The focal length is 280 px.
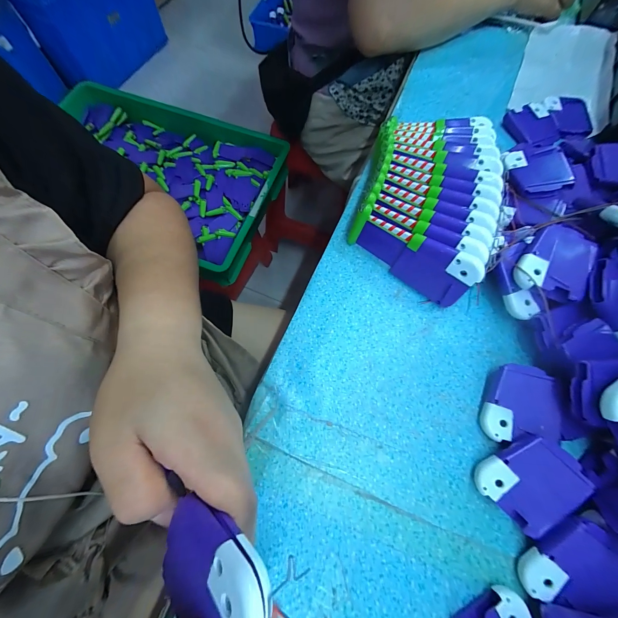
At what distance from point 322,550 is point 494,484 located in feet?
0.437

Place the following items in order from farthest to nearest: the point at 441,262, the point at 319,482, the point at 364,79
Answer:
the point at 364,79 → the point at 441,262 → the point at 319,482

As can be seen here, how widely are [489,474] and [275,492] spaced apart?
0.159 meters

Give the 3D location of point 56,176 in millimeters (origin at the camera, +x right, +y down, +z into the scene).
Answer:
(-166, -87, 181)

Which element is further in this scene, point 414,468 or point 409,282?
point 409,282

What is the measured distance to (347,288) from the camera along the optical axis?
0.880 ft

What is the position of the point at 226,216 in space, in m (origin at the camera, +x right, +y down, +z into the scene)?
(-0.178, -0.200, 0.594)

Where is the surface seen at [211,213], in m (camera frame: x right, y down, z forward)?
(-0.206, -0.200, 0.580)

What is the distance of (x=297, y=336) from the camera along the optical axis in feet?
0.821

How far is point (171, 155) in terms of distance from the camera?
636 mm

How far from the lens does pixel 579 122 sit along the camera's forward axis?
0.338 metres

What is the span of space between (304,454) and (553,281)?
0.803 ft

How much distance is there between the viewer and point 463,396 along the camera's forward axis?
0.765 feet

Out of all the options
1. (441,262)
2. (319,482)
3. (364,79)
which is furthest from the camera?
(364,79)

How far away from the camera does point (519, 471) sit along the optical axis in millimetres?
200

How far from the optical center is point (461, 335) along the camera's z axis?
25.2 cm

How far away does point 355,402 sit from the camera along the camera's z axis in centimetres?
23.1

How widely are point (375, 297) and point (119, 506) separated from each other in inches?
8.96

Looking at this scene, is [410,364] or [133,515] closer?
[133,515]

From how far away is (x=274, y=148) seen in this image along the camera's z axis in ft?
2.159

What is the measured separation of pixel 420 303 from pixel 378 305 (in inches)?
1.57

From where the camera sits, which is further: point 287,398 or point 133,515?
point 287,398

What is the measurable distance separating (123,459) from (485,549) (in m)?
0.244
